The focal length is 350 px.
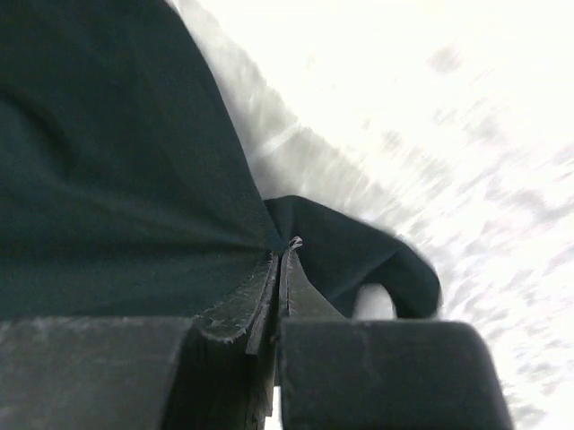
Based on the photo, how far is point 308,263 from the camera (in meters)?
0.26

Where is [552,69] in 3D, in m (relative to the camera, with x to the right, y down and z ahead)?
(0.204, -0.113, 0.275)

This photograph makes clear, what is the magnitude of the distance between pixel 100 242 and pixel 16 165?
0.07 meters

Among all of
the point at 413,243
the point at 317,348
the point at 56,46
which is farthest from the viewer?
the point at 413,243

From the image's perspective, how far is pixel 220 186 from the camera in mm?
242

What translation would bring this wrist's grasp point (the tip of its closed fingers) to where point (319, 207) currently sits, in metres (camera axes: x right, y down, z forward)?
(0.025, -0.023, 0.116)

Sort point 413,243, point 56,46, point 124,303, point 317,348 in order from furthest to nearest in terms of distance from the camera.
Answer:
point 413,243 > point 124,303 > point 56,46 > point 317,348

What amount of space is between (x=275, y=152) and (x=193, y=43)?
0.09m

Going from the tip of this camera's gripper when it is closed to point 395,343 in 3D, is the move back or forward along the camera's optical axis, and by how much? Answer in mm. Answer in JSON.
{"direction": "back", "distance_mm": 117}

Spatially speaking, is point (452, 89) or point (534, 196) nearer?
point (452, 89)

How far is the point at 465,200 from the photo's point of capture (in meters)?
0.29

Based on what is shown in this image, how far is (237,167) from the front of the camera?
242 millimetres

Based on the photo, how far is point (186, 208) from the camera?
0.804ft

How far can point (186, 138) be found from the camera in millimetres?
235

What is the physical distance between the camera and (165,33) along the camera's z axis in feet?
0.74

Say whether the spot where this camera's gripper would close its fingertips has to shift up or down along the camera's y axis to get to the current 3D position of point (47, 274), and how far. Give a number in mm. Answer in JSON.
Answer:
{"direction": "down", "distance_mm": 23}

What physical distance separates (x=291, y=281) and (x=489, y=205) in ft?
0.81

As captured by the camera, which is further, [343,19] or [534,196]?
[534,196]

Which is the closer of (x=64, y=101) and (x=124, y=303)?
(x=64, y=101)

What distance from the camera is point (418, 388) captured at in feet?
0.10

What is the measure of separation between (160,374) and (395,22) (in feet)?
0.92

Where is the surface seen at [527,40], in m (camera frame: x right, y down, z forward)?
(0.179, -0.132, 0.267)

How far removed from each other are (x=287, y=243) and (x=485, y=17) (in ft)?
0.73

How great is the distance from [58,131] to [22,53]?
49 mm

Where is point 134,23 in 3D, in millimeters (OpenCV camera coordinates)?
(-102, -121, 223)

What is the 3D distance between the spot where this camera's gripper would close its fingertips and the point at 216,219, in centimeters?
11.1

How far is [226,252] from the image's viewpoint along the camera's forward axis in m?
0.26
